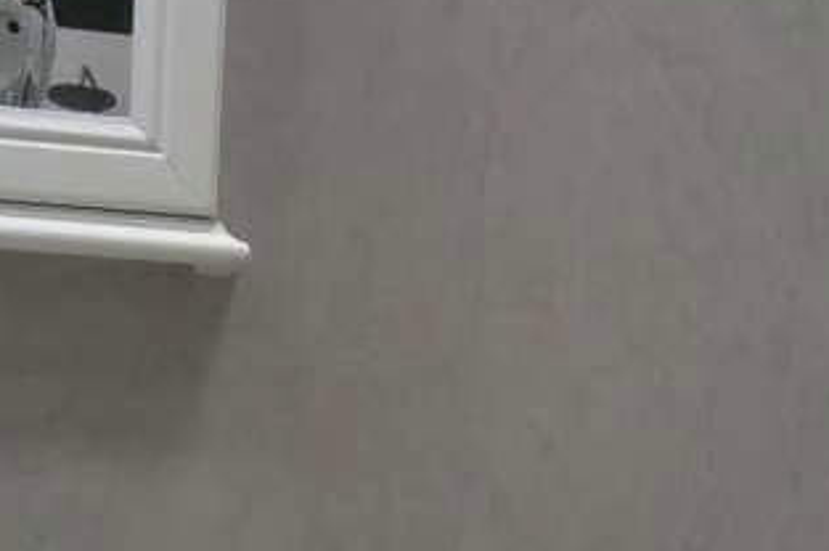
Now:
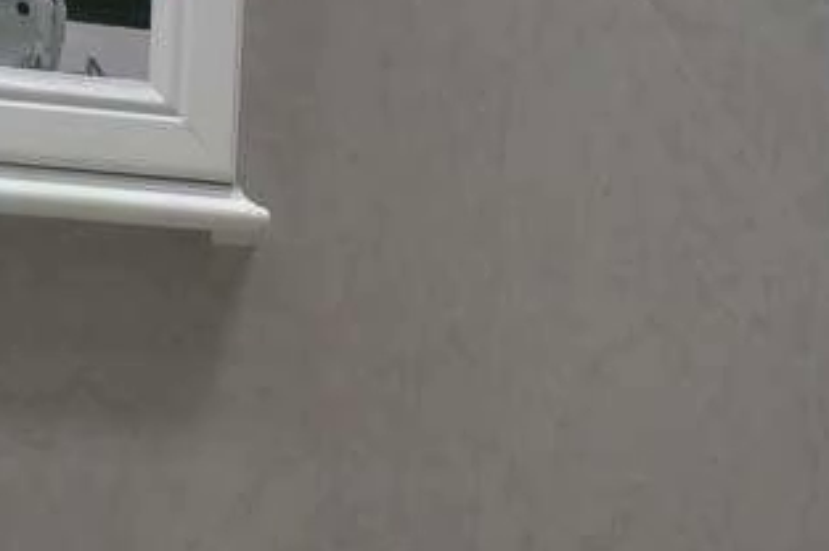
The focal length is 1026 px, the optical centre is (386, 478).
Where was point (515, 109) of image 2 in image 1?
[496, 138]
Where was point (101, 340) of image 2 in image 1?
[86, 368]
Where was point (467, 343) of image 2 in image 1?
[450, 369]
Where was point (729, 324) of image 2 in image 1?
[711, 348]
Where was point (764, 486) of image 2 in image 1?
[746, 508]
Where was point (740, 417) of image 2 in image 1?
[722, 440]
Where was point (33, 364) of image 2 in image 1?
[18, 392]
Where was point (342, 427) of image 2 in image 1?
[327, 453]
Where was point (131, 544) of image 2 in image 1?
out of view
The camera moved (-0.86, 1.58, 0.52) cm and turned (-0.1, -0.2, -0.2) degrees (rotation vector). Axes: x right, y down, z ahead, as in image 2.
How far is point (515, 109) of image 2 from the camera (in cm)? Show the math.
In image 1: (496, 138)
Lens distortion: small
With the camera's turn undone = (496, 138) rotated by (0.1, 0.2, 0.2) degrees = (501, 136)
Parallax in y = 136 - 109 = 27 px
Pixels from centre = 136 - 478 = -342 px
Depth = (focal length * move down - pixels from centre * move ahead) / parallax = (1026 * 1.58 - (-342) * 0.52) / 27 = (1621.08 - (-177.84)) / 27 = 1798.92 / 27 = 66.6 cm
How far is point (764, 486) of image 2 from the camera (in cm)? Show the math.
In image 1: (746, 508)
Lens distortion: small
With the camera's turn undone = (746, 508) rotated by (0.1, 0.2, 0.2) degrees = (750, 508)
Parallax in y = 508 - 486 = 22 px
Pixels from centre = 508 - 478 = 30 px
Depth = (focal length * move down - pixels from centre * move ahead) / parallax = (1026 * 1.58 - 30 * 0.52) / 22 = (1621.08 - 15.6) / 22 = 1605.48 / 22 = 73.0 cm
